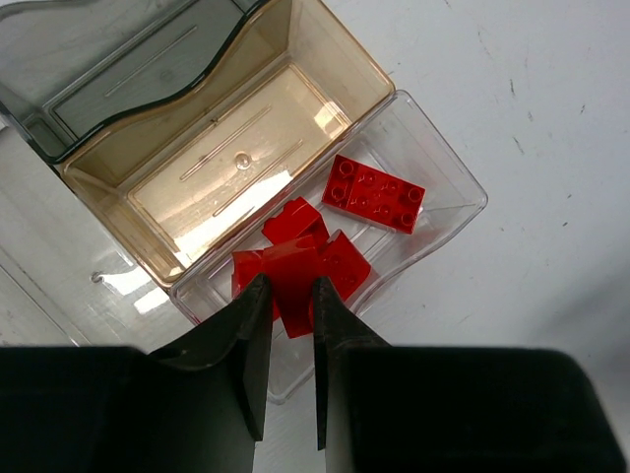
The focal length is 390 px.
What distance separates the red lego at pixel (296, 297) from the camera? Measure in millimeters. 146
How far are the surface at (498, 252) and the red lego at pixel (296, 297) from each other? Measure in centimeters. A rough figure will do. 20
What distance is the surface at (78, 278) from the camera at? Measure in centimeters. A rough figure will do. 24
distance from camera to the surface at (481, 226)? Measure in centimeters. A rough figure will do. 28
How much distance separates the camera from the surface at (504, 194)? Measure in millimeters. 283
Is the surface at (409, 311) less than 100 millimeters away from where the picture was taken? no
